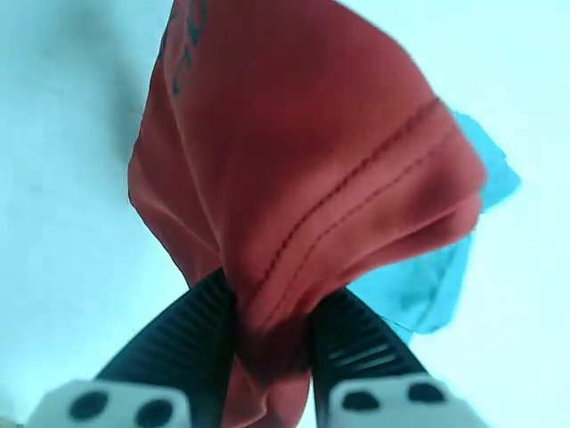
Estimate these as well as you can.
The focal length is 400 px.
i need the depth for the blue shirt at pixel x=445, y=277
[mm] ~314 mm
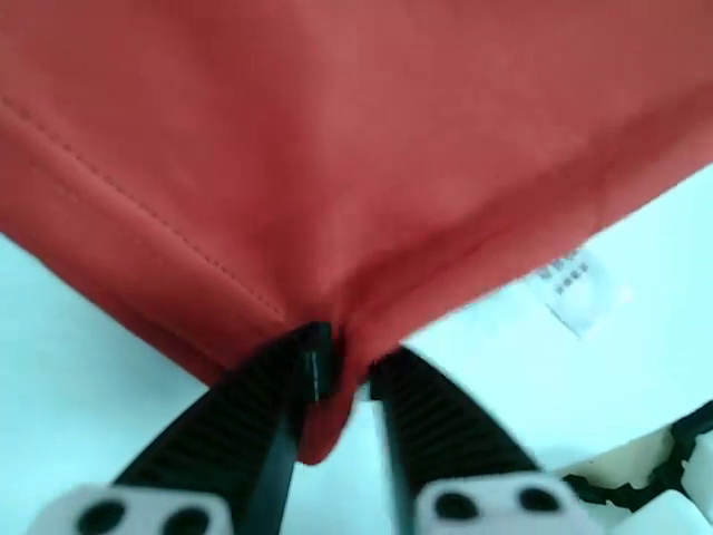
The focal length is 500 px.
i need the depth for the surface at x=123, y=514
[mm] ~72 mm
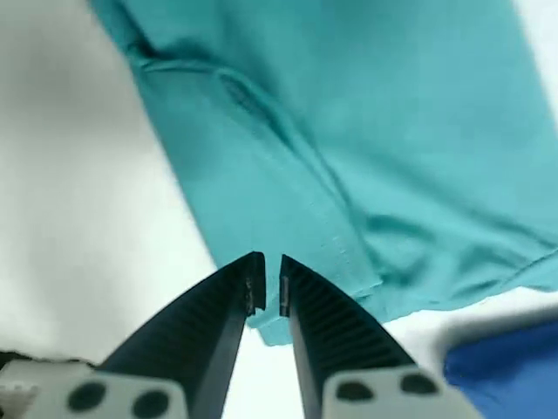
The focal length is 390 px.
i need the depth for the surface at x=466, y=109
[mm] ~156 mm
